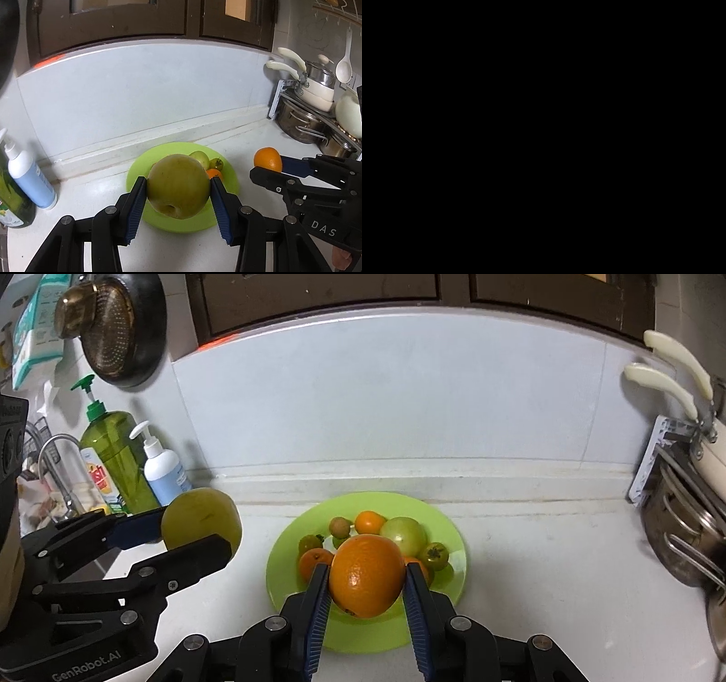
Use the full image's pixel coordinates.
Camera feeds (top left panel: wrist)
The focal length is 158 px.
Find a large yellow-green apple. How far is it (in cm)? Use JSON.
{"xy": [178, 186], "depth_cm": 9.7}
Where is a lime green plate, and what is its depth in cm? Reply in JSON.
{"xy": [138, 170], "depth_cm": 30.9}
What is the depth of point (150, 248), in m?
0.203
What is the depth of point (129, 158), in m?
0.349
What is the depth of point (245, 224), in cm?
6.6
